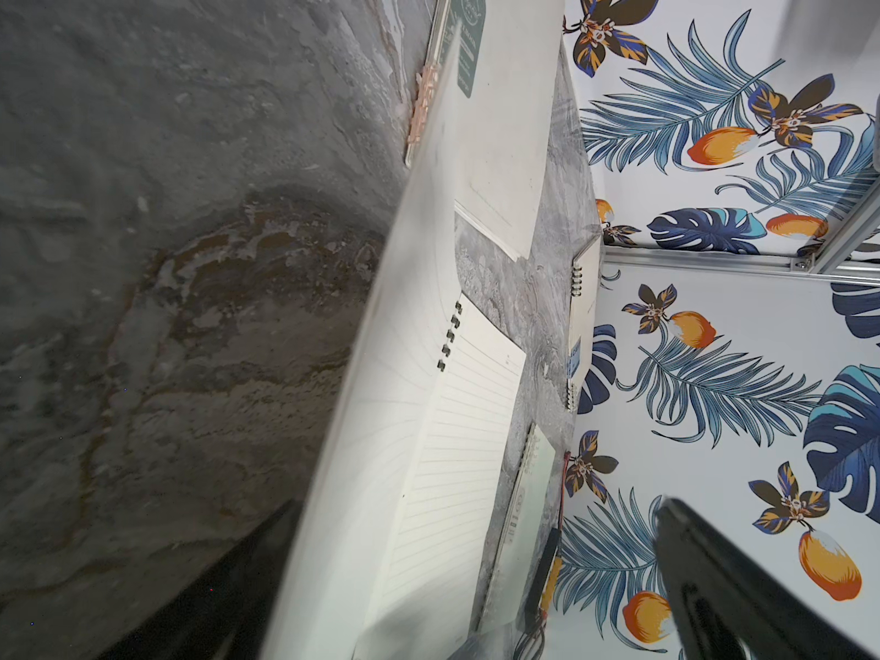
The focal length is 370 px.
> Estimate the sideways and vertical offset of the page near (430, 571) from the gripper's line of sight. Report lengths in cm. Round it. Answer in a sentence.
Jog 4 cm left and 20 cm down.
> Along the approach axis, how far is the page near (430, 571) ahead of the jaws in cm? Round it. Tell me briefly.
11 cm along the approach axis.
